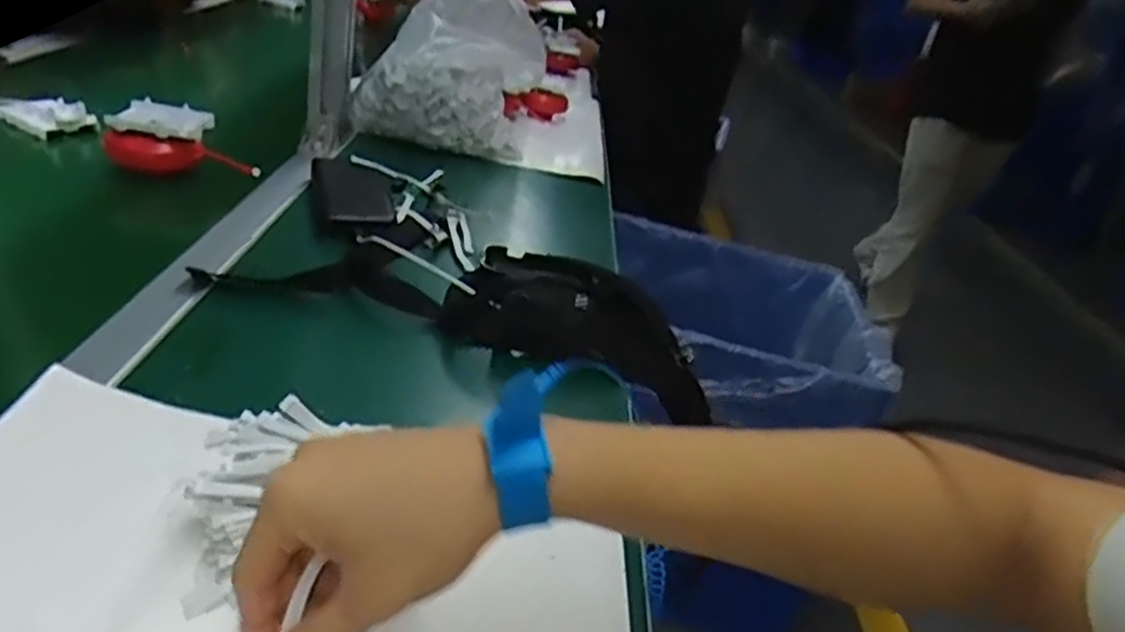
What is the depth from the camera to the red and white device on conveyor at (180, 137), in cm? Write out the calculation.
Edge pixels: (113, 162), (259, 166)
Actual size across the line of sight ≈ 15.5 cm
Apparent size = √((259 - 113)² + (166 - 162)²) = 146 px
Focal length ≈ 740 px
Distance = focal length × actual size / apparent size = 740 × 15.5 / 146 = 78.6 cm
